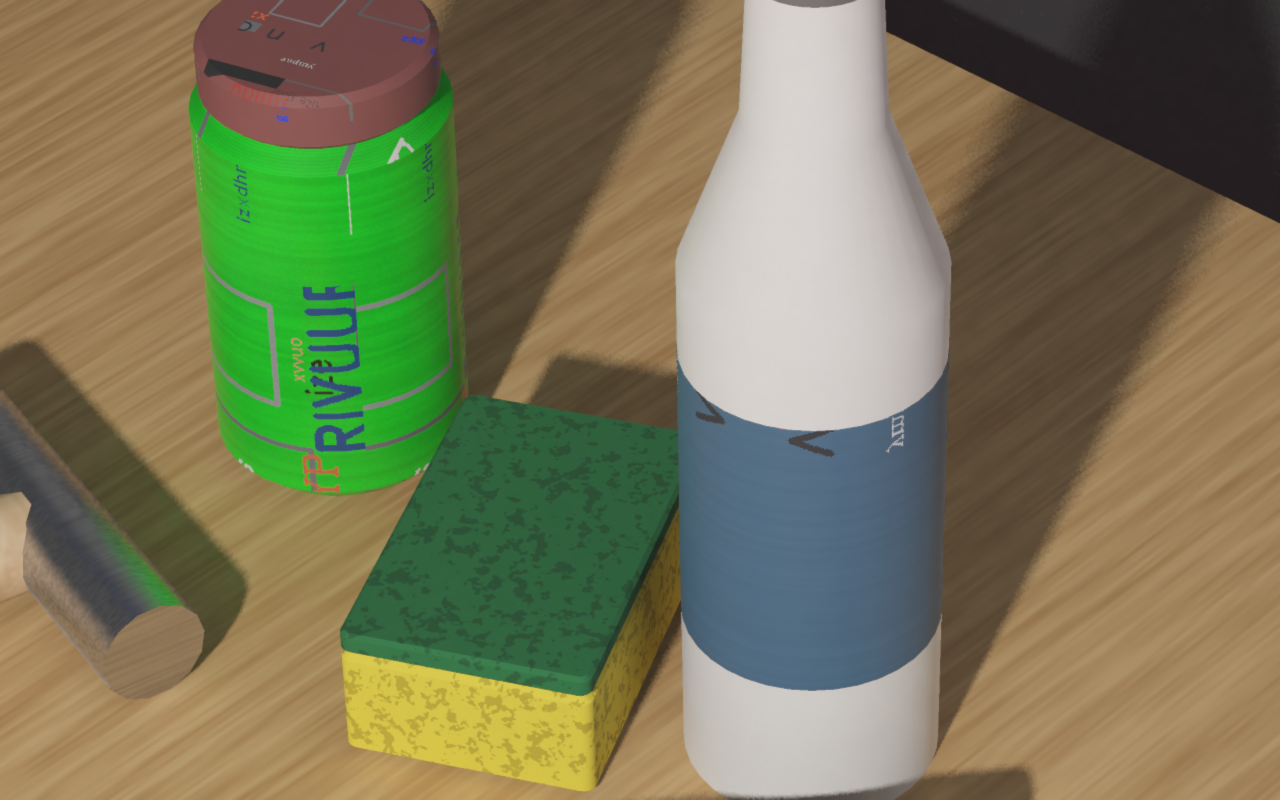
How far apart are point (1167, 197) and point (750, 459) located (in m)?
0.29

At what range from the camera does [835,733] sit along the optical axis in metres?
1.06

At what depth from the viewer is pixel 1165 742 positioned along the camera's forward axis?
109.8 centimetres

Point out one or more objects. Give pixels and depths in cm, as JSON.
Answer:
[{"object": "jar", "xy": [329, 238], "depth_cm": 111.9}]

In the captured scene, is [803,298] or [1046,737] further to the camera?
[1046,737]

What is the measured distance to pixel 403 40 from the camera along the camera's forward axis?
1.12 metres

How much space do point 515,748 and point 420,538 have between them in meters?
0.06

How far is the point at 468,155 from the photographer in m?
1.29

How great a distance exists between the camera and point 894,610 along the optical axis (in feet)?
3.44

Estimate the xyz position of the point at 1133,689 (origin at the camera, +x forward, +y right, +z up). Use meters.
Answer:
(1.113, 0.117, -0.069)

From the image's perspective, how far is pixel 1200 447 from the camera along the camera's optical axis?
3.886 ft

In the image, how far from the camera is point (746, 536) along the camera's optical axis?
1.03 meters

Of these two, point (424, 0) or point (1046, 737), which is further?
point (424, 0)

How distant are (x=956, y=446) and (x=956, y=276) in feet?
0.24

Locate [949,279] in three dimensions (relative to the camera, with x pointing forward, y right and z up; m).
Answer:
(1.013, 0.067, 0.026)

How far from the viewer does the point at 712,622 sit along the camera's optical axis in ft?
3.47

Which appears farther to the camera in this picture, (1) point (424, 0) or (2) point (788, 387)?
(1) point (424, 0)

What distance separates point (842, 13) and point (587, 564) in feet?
0.61
